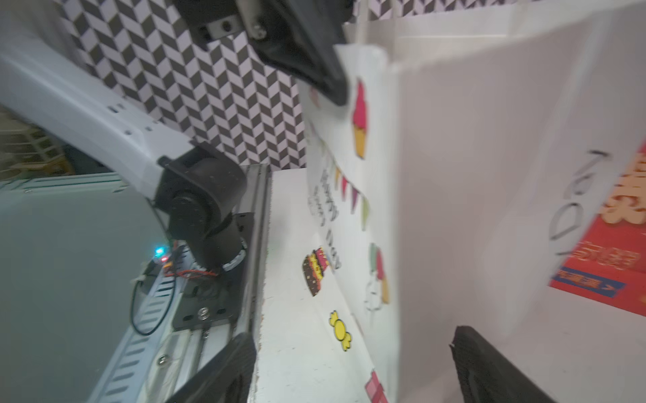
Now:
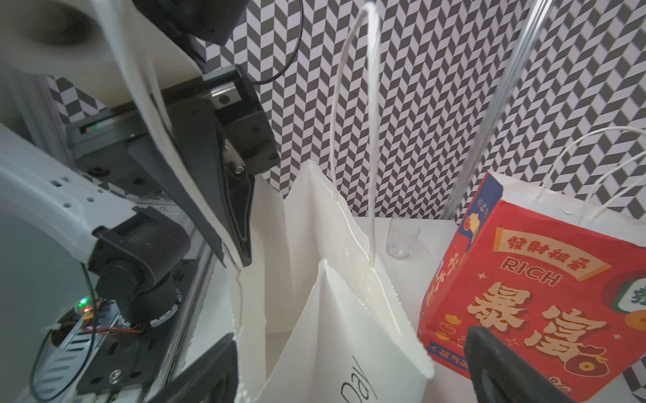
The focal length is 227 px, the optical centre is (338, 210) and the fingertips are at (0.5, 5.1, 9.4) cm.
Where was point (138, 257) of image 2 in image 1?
[204, 188]
